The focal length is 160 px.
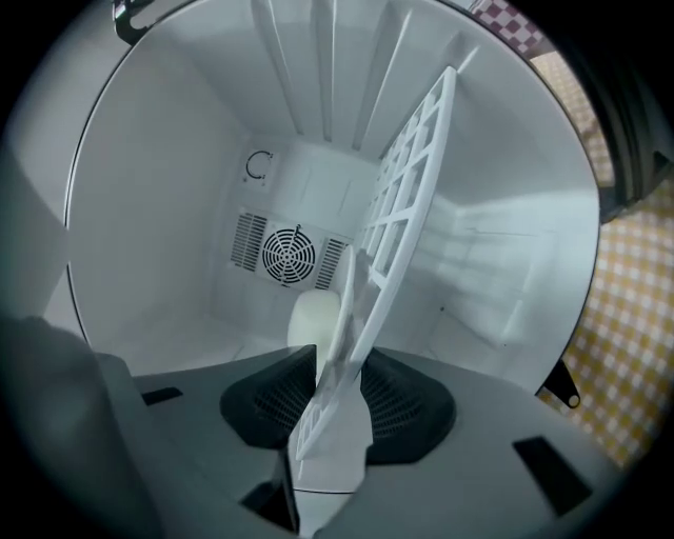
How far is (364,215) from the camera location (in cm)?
21.4

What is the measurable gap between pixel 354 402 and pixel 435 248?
276 mm

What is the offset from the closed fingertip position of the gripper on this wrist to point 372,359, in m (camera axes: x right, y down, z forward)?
(0.028, -0.001, -0.023)

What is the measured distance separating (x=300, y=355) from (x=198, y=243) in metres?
0.224

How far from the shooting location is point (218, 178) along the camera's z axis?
0.180m

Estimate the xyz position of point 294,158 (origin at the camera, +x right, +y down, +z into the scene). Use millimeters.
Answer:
(-62, -163, 205)

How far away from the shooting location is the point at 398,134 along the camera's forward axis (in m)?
0.133

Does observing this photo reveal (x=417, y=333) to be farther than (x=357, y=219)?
Yes

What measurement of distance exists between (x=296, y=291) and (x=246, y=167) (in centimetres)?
21.0

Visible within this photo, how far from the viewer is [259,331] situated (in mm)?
259

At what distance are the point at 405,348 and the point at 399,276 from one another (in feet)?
0.869

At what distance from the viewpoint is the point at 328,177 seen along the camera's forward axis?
8.35 inches

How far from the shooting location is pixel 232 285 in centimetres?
24.2

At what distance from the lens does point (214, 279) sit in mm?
238

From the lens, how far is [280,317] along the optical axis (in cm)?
25.4

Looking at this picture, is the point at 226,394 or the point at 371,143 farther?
the point at 371,143

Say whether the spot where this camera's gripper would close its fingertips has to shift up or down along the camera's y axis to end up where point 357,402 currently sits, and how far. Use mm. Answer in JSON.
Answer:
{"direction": "down", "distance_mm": 155}

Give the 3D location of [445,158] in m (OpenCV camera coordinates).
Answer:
(0.121, -0.122, 0.135)

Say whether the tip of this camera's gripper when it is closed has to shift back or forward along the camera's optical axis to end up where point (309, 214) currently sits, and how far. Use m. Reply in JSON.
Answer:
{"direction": "forward", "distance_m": 0.116}

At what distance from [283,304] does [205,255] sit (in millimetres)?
150

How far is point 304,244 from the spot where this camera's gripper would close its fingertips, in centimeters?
15.4

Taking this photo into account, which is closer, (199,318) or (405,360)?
(405,360)

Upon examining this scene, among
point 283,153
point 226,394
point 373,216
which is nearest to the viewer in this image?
point 226,394

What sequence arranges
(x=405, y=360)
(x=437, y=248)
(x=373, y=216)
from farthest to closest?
(x=437, y=248)
(x=373, y=216)
(x=405, y=360)

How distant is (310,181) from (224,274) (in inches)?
8.02

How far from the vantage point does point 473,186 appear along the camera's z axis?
0.157m

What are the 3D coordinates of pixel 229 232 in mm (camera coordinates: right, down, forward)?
(-171, -59, 224)
